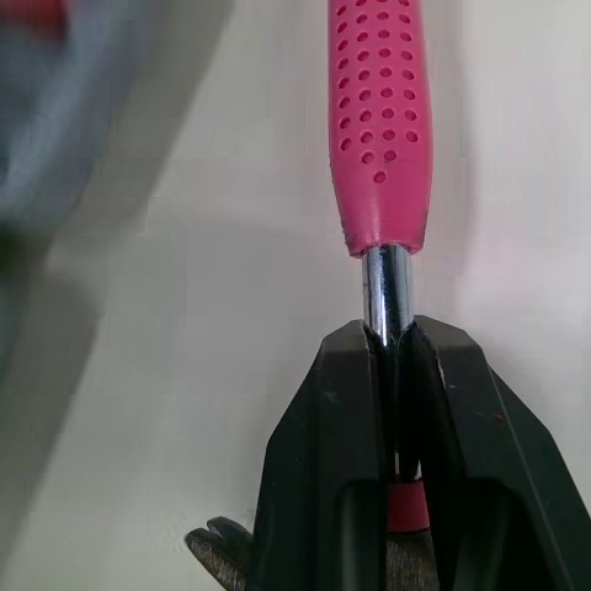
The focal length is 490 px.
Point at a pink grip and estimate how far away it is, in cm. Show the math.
Pixel: (379, 122)
Edges: (329, 128), (431, 127)
Span in the image = sqrt((431 - 329)^2 + (128 - 127)^2) = 102 px
Real span ≈ 2.2 cm
Depth = focal length * real span / span in the image = 490 * 2.2 / 102 = 10.6 cm
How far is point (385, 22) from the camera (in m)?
0.107
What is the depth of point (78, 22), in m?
0.117
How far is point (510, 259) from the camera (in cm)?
12.7
